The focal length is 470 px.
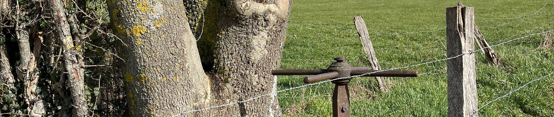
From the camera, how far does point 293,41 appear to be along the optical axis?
9555 millimetres

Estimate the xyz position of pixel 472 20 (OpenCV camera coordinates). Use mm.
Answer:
(1333, -259, 3176)

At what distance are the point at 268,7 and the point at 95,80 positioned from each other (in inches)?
48.9

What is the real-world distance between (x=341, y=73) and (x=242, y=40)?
65cm

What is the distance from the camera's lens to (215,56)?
2834 millimetres

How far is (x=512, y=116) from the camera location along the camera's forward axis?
4.51 meters

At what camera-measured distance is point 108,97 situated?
3037mm

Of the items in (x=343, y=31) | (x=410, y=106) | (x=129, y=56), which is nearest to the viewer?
(x=129, y=56)

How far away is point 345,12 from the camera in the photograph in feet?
78.8

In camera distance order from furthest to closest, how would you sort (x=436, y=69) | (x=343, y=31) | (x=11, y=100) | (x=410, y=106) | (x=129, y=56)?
(x=343, y=31)
(x=436, y=69)
(x=410, y=106)
(x=11, y=100)
(x=129, y=56)

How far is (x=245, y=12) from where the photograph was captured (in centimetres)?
263

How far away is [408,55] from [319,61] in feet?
5.06

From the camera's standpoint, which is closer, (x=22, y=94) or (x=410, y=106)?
(x=22, y=94)

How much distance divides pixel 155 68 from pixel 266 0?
2.38 feet

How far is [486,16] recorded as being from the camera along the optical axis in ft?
57.8

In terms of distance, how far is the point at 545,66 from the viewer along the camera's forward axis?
586cm

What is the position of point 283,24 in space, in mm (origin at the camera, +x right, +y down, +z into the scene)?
(39, -212, 2883)

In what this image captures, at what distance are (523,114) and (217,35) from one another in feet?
11.0

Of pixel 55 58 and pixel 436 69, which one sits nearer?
pixel 55 58

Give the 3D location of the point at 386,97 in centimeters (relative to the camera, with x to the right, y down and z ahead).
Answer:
(114, 41, 485)

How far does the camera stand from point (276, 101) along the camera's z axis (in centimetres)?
333

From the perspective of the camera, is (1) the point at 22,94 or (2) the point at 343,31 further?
(2) the point at 343,31

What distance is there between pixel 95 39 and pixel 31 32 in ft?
1.39
